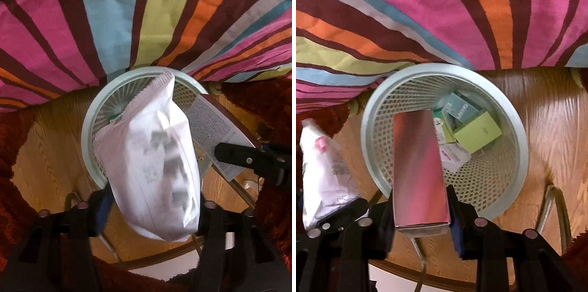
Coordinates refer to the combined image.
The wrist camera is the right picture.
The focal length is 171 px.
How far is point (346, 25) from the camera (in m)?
0.078
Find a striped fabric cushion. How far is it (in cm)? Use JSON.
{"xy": [392, 20], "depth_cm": 8.0}
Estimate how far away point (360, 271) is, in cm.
4.6
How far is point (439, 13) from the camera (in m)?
0.076
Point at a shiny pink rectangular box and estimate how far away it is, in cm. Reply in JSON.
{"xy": [417, 170], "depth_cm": 10.1}
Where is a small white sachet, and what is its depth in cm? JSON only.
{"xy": [453, 156], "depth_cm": 39.1}
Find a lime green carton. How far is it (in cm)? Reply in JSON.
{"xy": [479, 131], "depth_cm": 33.3}
